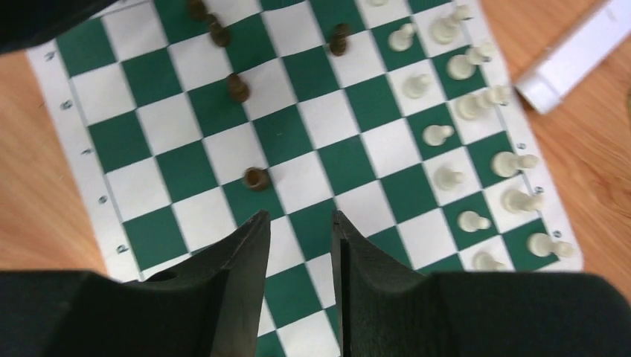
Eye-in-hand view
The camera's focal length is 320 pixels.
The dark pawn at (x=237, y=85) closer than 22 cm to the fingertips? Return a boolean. true
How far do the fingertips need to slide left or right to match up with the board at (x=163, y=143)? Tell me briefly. 10.2 cm left.
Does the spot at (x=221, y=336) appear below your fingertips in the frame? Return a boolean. True.
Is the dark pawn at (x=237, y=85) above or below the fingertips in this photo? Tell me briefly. The dark pawn at (x=237, y=85) appears above the fingertips in the photo.
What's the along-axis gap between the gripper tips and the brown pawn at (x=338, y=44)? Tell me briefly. Approx. 14.2 cm.
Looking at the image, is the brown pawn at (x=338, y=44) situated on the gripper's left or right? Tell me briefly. right
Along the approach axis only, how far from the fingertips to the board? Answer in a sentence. I'd say 8.6 cm.
